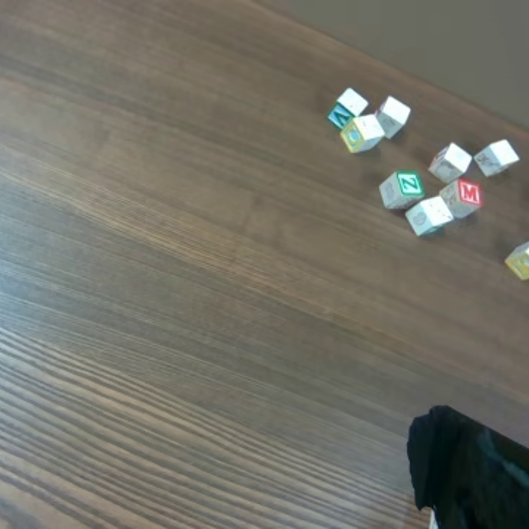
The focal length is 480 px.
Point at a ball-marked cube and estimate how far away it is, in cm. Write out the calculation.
Position in the image: (448, 168)
Edges: (439, 179), (462, 148)
Apparent size = sqrt((462 - 439)^2 + (179 - 148)^2) = 39 px
Real size: about 4.3 cm
Distance = focal length * real size / apparent size = 480 * 4.3 / 39 = 52.9 cm
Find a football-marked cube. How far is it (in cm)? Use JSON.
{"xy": [400, 190], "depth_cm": 51.3}
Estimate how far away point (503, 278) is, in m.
0.537
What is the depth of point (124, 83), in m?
0.515
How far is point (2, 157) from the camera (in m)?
0.447
